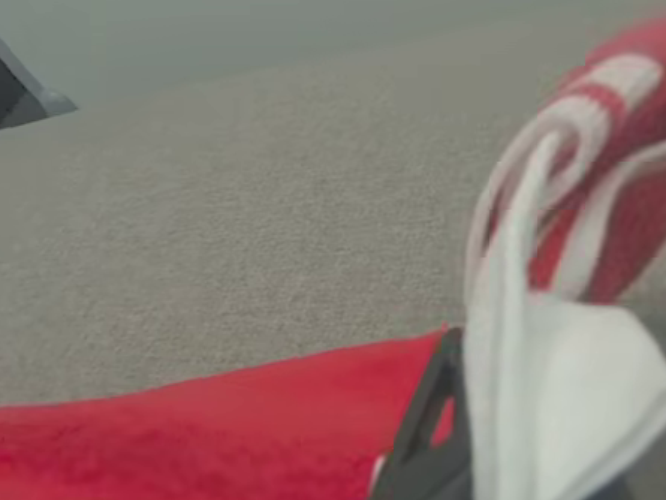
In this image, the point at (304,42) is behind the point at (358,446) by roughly 54.3 centimeters.
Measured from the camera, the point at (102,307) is 30.3 centimeters away.
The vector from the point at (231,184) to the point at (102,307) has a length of 7.1 centimeters.
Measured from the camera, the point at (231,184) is 33.1 centimeters away.
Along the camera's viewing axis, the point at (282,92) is 38.1 centimeters out.
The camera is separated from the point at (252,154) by 34.2 centimeters.
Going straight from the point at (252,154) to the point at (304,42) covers 40.4 centimeters.
